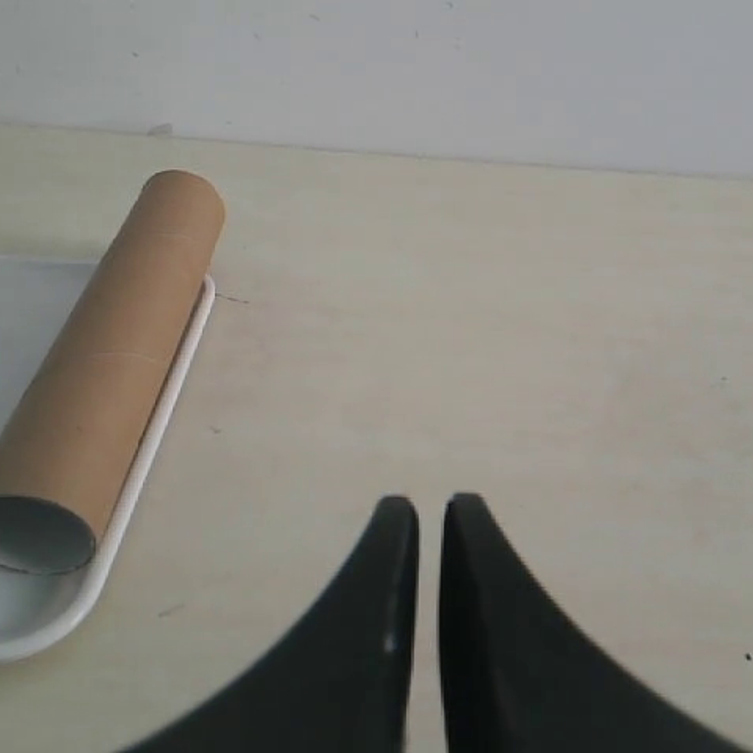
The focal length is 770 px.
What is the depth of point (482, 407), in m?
0.396
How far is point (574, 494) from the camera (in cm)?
35.2
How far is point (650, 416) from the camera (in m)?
0.400
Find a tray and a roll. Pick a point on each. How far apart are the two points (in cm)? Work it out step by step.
Tray: at (3, 305), depth: about 43.8 cm
Roll: at (38, 505), depth: about 30.7 cm
Offset in the image plane: about 12.2 cm
Depth offset = 43.8 - 30.7 = 13.1 cm
Straight-line distance = sqrt(offset in the image plane^2 + depth offset^2) = sqrt(12.2^2 + 13.1^2) = 17.9 cm
